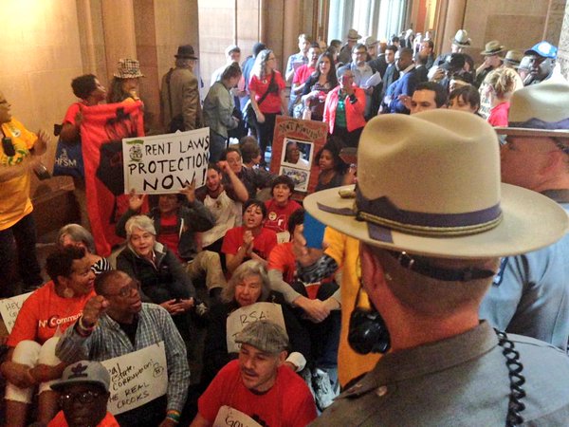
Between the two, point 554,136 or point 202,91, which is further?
point 202,91

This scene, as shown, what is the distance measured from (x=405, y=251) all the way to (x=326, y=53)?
26.1ft

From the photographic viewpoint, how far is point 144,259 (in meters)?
3.74

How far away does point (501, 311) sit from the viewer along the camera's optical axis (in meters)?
1.75

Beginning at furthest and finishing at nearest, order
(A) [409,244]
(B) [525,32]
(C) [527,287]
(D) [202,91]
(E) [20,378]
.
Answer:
(B) [525,32], (D) [202,91], (E) [20,378], (C) [527,287], (A) [409,244]

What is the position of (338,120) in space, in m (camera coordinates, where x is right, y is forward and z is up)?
(0.74, 7.11, 1.27)

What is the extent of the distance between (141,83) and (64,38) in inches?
47.3

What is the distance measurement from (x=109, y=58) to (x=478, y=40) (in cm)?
1063

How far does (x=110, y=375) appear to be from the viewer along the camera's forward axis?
278cm

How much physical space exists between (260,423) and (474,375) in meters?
1.75

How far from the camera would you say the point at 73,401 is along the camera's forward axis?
2.29 m

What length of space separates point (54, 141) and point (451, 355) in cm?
564

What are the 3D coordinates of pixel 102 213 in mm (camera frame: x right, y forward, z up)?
(-1671, 4746, 4)

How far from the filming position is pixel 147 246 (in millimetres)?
3713

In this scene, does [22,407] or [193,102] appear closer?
[22,407]

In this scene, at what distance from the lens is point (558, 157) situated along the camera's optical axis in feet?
5.98

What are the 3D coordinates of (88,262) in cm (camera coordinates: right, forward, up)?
(-118, 311, -29)

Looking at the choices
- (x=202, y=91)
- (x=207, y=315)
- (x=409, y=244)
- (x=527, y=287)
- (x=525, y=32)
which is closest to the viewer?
(x=409, y=244)

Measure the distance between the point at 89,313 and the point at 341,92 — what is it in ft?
17.3

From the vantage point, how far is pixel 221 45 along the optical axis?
11344mm

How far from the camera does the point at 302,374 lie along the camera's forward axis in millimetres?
3365

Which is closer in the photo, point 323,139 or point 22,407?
point 22,407

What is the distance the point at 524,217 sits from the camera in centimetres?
116
